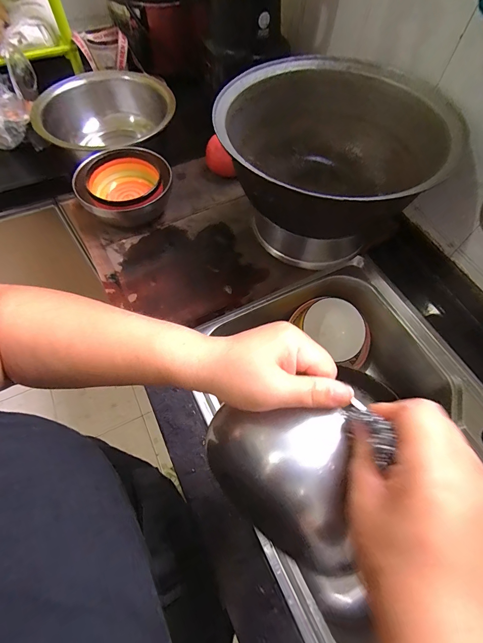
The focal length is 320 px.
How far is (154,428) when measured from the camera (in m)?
1.264

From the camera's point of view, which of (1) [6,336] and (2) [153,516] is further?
(2) [153,516]

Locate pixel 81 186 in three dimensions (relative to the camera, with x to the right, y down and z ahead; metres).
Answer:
(-0.300, -0.252, 0.602)

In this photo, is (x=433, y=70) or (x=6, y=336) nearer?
(x=6, y=336)

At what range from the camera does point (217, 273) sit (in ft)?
1.995

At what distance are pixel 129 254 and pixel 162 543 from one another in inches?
18.69

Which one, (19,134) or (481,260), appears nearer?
(481,260)

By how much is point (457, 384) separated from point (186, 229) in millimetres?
568

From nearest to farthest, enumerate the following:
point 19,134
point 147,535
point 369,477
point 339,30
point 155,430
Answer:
1. point 369,477
2. point 147,535
3. point 339,30
4. point 19,134
5. point 155,430

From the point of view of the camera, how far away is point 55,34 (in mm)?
843

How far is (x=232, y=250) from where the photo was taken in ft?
2.105

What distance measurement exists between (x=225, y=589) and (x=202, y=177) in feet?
2.375

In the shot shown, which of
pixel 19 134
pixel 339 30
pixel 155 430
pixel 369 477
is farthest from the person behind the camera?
pixel 155 430

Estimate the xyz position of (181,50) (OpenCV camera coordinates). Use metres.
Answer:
(-0.168, -0.755, 0.896)

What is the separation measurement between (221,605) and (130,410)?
0.955 metres

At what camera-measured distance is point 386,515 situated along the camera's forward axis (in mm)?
155

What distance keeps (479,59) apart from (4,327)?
672 mm

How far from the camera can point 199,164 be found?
0.731m

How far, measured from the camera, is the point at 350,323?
2.185ft

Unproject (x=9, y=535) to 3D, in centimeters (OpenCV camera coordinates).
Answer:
(-12.0, 11.1, 16.7)

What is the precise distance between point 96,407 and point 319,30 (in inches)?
51.48

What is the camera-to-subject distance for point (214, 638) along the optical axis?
39.6cm

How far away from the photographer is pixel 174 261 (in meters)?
0.620
